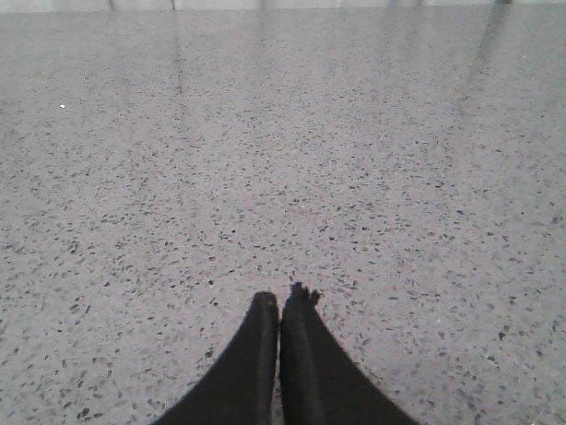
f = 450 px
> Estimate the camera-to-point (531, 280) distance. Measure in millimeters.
about 187 mm
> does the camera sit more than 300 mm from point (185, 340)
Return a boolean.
false
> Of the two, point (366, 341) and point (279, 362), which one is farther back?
point (366, 341)
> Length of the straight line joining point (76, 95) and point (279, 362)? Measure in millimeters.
about 296 mm
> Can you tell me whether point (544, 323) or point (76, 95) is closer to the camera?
point (544, 323)
